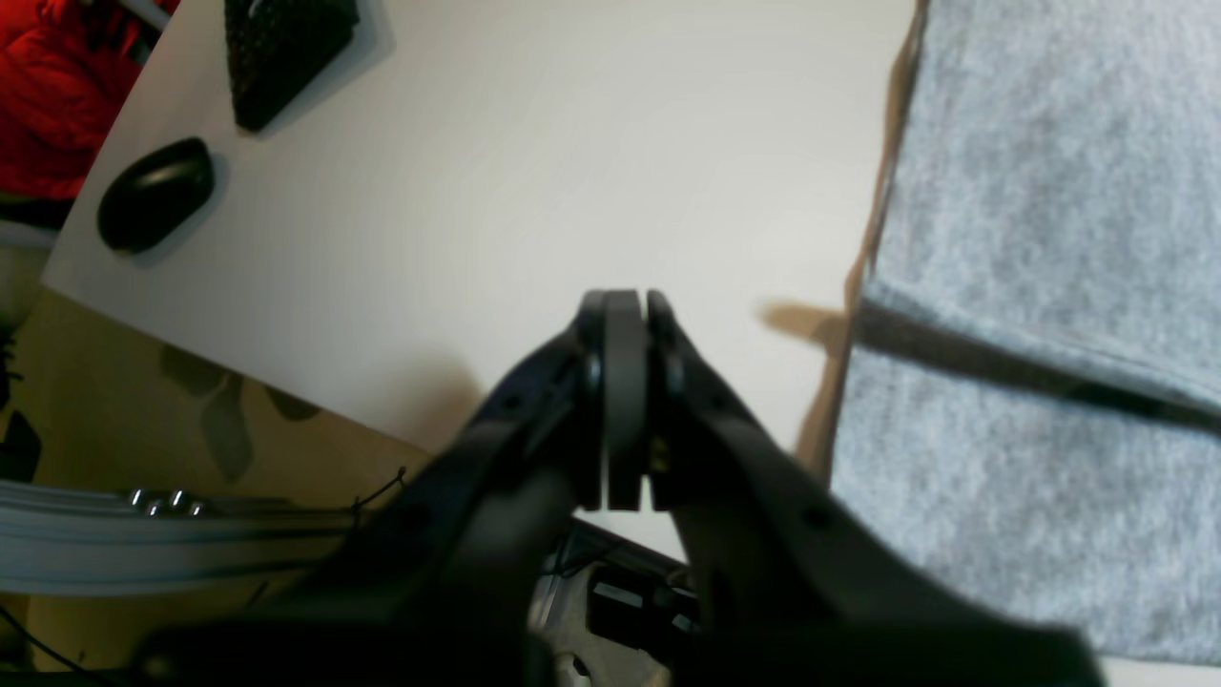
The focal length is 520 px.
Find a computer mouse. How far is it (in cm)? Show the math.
Location: (155, 194)
Endpoints: (131, 165), (180, 223)
Apparent size = sqrt((180 - 131)**2 + (223 - 165)**2) = 76 px
Real size ~ 6.3 cm
Distance from the camera = focal length * real size / apparent size = 520 * 6.3 / 76 = 43.1 cm
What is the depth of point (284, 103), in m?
0.40
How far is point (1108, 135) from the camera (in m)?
0.17
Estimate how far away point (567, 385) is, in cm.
9.4
